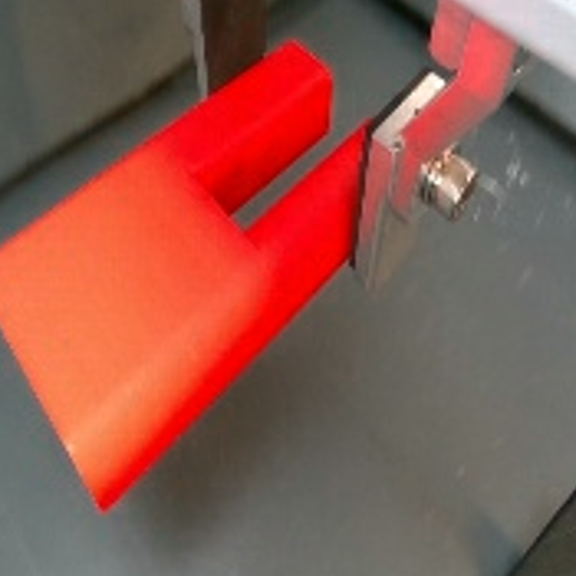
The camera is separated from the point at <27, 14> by 204 millimeters.
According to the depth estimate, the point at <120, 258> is 118 millimeters from the camera.
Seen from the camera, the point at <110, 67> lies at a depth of 224 millimeters.
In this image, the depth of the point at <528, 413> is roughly 185 millimeters.
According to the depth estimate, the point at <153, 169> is 132 millimeters from the camera.
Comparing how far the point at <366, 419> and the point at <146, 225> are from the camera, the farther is the point at <366, 419>.
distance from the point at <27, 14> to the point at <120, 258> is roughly 134 millimeters
